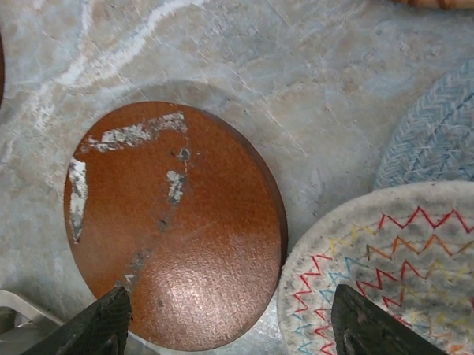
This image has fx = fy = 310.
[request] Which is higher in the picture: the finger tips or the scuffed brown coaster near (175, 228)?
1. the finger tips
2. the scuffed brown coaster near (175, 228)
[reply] 2. the scuffed brown coaster near (175, 228)
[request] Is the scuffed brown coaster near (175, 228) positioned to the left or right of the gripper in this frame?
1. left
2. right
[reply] 1. left
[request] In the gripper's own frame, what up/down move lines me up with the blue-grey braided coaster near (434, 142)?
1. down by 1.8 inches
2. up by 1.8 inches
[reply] 2. up by 1.8 inches
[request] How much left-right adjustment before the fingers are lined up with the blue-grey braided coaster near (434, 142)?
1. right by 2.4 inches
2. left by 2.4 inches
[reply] 1. right by 2.4 inches
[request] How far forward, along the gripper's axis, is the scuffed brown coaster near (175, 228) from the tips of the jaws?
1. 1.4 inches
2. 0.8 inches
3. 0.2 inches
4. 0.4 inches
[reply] 1. 1.4 inches
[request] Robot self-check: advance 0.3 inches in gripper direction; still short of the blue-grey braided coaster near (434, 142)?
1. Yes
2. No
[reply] 1. Yes
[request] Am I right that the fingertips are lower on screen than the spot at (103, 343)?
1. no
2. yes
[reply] 1. no
